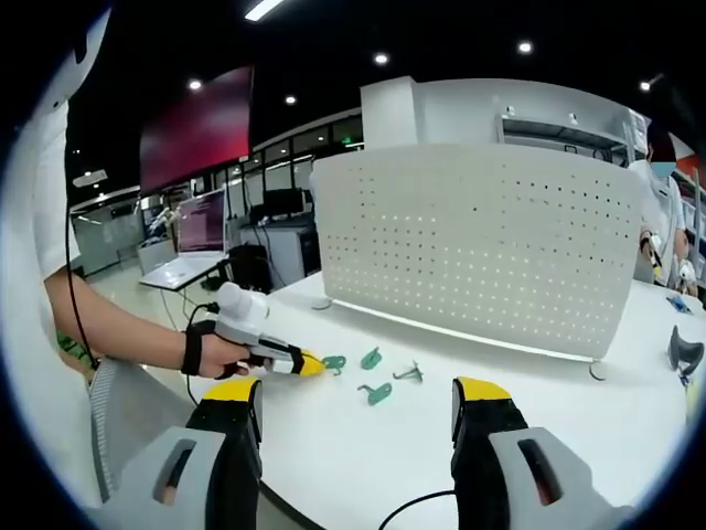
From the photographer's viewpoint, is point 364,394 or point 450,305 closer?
point 364,394

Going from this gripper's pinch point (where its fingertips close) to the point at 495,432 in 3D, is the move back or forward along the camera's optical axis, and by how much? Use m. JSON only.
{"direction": "back", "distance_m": 0.074}

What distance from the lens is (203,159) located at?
0.56 m

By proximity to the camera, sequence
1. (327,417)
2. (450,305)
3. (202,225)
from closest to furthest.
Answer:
(327,417) → (450,305) → (202,225)

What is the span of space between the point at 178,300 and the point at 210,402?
3336 millimetres

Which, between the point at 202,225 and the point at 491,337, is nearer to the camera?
the point at 491,337

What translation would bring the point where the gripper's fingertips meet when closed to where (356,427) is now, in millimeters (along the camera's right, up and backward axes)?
(-11, -153, -136)

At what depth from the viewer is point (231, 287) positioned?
0.883 feet

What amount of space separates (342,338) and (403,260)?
20.5cm

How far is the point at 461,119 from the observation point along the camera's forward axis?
83.59 inches

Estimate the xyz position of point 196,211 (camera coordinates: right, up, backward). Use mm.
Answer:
(-634, 244, -745)

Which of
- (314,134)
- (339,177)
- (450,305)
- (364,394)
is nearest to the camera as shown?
(364,394)

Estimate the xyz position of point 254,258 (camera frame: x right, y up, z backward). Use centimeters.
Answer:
(-117.9, 16.1, -250.3)

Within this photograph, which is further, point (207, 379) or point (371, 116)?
point (371, 116)

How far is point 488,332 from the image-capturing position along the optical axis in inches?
15.83

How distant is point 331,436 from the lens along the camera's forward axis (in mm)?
251

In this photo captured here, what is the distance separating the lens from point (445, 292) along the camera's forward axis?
1.431ft

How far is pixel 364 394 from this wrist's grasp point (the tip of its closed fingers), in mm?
236

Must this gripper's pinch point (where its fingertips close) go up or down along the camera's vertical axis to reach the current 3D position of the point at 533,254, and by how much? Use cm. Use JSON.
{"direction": "up", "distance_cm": 8.7}

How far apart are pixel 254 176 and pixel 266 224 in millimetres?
3234

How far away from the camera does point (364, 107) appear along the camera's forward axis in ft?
8.10

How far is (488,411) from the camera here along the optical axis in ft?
0.22

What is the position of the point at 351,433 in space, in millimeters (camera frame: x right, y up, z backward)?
(-7, -212, -256)

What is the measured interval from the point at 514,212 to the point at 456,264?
147mm

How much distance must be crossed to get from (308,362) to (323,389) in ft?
0.17

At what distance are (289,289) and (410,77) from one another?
9.510 feet

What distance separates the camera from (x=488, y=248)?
361 mm
